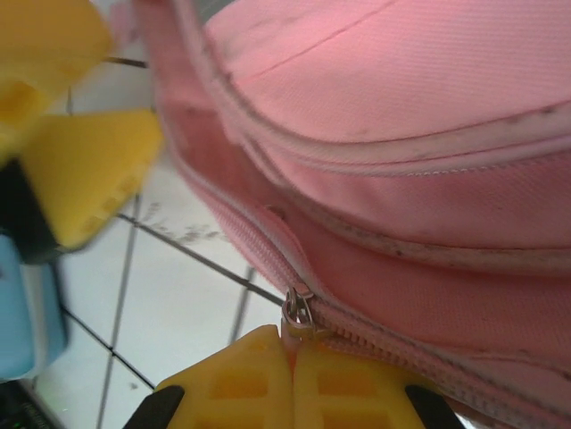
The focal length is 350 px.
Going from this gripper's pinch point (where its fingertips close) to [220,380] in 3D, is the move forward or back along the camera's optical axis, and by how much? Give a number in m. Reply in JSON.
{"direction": "back", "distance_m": 0.024}

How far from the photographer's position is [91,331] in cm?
27.0

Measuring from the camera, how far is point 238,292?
0.191m

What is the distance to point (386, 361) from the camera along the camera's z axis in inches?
2.84

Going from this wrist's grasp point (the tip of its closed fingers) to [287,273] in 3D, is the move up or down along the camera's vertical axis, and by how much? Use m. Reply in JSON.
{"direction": "up", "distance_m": 0.020}

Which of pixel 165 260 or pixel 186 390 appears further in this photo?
pixel 165 260

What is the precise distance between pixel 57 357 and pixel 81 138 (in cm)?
22.2

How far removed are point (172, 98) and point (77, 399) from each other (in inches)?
10.51

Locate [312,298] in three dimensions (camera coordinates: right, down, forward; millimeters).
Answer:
(7, 20, 89)

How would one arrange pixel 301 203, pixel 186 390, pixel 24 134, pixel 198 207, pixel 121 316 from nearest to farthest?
pixel 186 390
pixel 24 134
pixel 301 203
pixel 198 207
pixel 121 316

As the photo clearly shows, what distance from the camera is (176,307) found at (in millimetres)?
217

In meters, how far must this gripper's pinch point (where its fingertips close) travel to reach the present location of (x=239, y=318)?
0.103

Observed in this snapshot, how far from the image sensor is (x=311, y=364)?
7.1cm

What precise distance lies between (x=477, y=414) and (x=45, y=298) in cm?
30.4

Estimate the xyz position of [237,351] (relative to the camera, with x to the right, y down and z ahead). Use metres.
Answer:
(-0.010, 0.029, 0.077)

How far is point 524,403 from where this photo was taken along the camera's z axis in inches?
2.61

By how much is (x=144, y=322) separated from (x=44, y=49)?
0.197 m

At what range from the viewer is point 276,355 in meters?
0.075

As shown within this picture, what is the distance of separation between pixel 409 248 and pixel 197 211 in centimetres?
12.9

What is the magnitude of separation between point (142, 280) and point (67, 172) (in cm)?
10.8

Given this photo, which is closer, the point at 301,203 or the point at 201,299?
the point at 301,203

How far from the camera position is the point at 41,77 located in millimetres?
75

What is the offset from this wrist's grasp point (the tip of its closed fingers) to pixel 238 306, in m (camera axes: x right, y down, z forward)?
(-0.027, 0.013, 0.098)

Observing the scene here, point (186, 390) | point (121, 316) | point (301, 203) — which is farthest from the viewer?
point (121, 316)

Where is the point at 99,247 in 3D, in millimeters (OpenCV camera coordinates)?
(-137, 21, 259)

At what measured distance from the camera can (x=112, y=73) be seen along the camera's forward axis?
241mm
